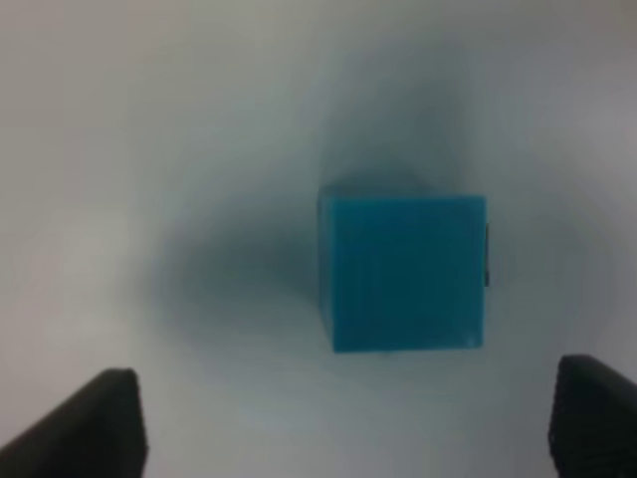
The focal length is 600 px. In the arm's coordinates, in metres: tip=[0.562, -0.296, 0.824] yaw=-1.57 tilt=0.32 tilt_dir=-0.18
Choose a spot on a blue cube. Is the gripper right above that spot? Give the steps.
Blue cube: at (403, 270)
Where the gripper would land: (326, 350)
Offset right in the image ≈ 0.019 m
Offset up in the image ≈ 0.021 m
Image right, in the arm's axes = (cos(yaw), sin(yaw)) = (cos(-1.57), sin(-1.57)) = (0.001, -1.000)
Image up, in the arm's axes = (-sin(yaw), cos(yaw)) = (1.000, 0.001)
Move = offset right · image right + offset up · image up = 0.019 · (0.001, -1.000) + 0.021 · (1.000, 0.001) = (0.021, -0.019) m
Target = tip + move = (0.562, -0.296) + (0.021, -0.019) = (0.583, -0.315) m
Distance to move = √(0.021² + (-0.019)²) = 0.028 m
Lined up (within 0.02 m)? 0.028 ≥ 0.02, so no
